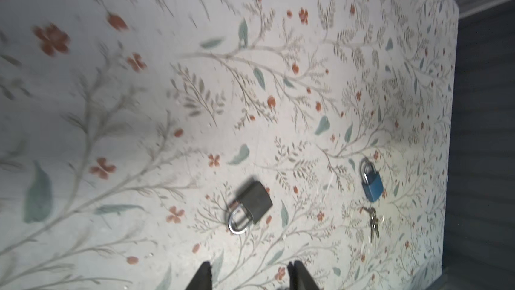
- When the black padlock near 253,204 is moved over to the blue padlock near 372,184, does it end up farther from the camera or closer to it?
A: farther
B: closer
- A: farther
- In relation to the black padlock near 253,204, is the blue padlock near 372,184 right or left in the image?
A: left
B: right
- B: right
